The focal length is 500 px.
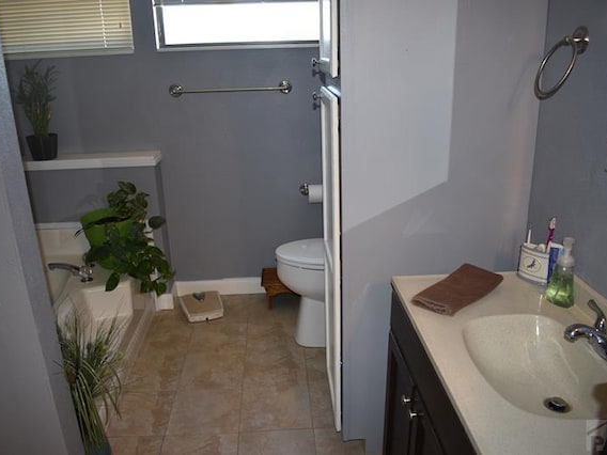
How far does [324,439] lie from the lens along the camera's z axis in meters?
2.04

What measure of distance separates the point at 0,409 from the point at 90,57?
76.7 inches

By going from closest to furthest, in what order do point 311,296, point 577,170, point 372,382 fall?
point 577,170 → point 372,382 → point 311,296

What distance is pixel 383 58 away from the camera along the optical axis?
56.8 inches

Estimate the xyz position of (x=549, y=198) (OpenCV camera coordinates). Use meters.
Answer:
(0.72, -0.09, 1.48)

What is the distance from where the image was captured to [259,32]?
9.01 ft

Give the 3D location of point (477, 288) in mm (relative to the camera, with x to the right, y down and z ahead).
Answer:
(484, 171, 1409)

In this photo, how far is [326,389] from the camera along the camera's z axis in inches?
92.7

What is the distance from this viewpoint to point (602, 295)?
1261 mm

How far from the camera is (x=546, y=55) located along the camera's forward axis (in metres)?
1.40

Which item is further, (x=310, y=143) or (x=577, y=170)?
(x=310, y=143)

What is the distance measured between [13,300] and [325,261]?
1.17 meters

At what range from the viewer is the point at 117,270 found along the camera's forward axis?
252 cm

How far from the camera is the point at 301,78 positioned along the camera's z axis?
9.23 ft

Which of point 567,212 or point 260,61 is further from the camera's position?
point 260,61

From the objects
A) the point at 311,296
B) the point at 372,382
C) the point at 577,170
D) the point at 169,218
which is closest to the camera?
the point at 577,170

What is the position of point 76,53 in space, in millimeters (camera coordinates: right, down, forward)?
(-1234, -943, 2719)

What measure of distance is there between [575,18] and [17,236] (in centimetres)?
155

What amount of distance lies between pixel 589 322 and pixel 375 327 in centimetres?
67

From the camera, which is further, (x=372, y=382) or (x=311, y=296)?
(x=311, y=296)

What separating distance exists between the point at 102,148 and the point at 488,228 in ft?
7.26

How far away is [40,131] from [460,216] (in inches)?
88.8

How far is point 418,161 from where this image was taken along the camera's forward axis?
1.55 meters
